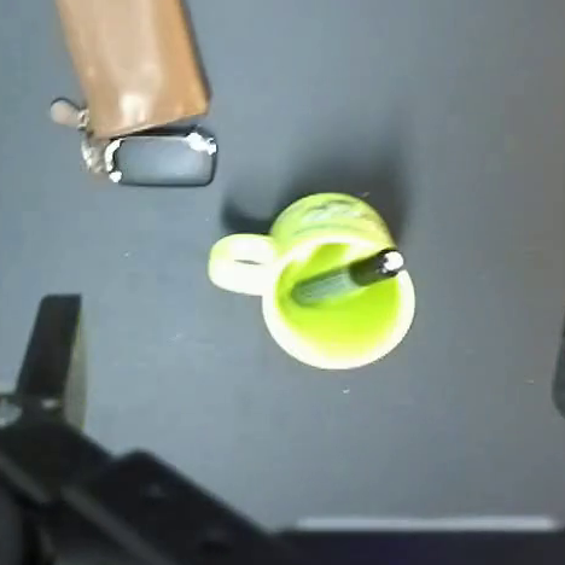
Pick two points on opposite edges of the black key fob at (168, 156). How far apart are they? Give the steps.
True span ≈ 7.9 cm
Edges: (100, 156), (216, 156)
Span in pixels = 216 - 100 = 116 px
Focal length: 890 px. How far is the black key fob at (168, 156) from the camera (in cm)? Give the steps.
Depth = focal length · true span / span in pixels = 890 · 7.9 / 116 = 60.6 cm
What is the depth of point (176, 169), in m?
0.602
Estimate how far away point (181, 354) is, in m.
0.660
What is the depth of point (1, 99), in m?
0.610
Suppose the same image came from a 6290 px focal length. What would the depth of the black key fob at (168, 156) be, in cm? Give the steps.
Depth = focal length · true span / span in pixels = 6290 · 7.9 / 116 = 428.4 cm
